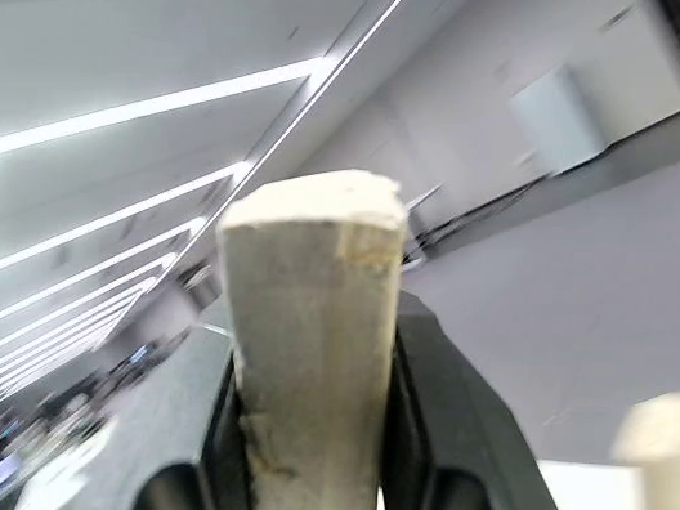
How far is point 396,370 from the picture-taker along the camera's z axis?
0.065m

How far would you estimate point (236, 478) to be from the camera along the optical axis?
6.3 centimetres

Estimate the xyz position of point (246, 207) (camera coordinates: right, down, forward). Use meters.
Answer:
(-0.015, -0.007, 0.060)

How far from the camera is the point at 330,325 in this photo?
0.060 metres

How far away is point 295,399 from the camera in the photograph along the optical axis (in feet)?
0.205

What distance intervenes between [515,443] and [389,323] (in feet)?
0.079

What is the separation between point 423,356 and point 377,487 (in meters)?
0.026

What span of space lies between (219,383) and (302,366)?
13 mm

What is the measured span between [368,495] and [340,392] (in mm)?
23

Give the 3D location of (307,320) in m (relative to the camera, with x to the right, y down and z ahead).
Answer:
(-0.005, 0.010, 0.060)

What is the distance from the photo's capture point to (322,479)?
0.067m

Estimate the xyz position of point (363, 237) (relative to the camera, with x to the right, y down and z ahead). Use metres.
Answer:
(0.003, -0.003, 0.058)

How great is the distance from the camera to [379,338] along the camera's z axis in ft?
0.200

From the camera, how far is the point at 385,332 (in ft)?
0.201

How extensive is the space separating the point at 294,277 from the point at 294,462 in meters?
0.033

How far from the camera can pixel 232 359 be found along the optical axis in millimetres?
65

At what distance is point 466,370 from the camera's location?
0.210 ft
